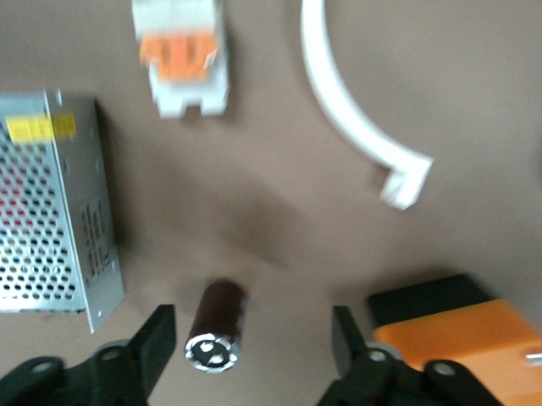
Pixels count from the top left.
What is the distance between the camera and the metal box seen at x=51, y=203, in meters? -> That's 0.157 m.
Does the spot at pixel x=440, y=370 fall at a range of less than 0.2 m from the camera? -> Yes
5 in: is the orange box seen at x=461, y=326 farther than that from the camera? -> Yes
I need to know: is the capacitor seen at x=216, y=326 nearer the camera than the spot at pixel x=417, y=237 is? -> Yes
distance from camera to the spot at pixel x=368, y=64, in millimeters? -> I'd say 169 mm.
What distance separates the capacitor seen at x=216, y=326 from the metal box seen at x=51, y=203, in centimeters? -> Somewhere around 10.0 cm.
